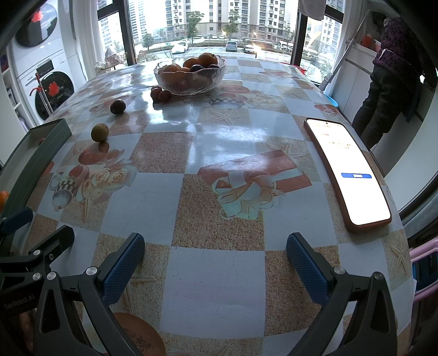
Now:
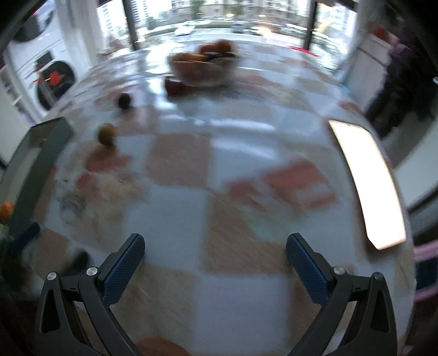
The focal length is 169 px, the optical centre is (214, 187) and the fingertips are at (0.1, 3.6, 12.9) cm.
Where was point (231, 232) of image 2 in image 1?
[204, 211]
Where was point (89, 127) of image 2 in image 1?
[85, 130]
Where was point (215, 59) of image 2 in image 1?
[198, 71]
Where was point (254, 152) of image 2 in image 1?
[232, 146]
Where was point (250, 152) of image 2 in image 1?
[228, 146]
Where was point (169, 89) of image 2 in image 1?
[157, 97]
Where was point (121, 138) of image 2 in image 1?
[113, 137]
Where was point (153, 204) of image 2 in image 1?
[136, 188]
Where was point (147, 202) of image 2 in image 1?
[131, 187]
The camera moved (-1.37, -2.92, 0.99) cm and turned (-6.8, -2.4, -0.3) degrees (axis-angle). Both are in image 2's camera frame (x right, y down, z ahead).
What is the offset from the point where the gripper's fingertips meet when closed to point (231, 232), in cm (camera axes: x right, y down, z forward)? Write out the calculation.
Match in image 1: (204, 211)
Lens distortion: small
Corrected for the turn = (204, 211) rotated by (6.8, 2.4, 0.3) degrees = (211, 191)
Parallax in y = 191 − 232 = -41 px
Pixels from centre = 191 − 187 = 4 px
Depth = (focal length × move down − pixels from centre × move ahead) / parallax = (169 × (-2.92) − 4 × 0.99) / (-41) = (-493.48 − 3.96) / (-41) = -497.44 / (-41) = 12.1 cm
Right of the camera ≈ 1.3 cm
Down from the camera ≈ 3.4 cm
From the fingertips = (right, down, depth) − fingertips = (1.3, 3.4, 12.1) − (0.1, 3.6, 12.9) = (1.2, -0.2, -0.8) cm
Would closing now pinch that exact spot? yes
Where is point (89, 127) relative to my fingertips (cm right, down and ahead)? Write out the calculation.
Match in image 1: (85, 130)
Lens distortion: too large to triangulate
Depth ≈ 18.9 cm
Right of the camera ≈ -18.6 cm
Down from the camera ≈ -8.8 cm
From the fingertips = (right, down, depth) − fingertips = (-18.6, -8.8, 18.9) − (0.1, 3.6, 12.9) = (-18.7, -12.4, 6.0) cm
Would closing now pinch that exact spot? no
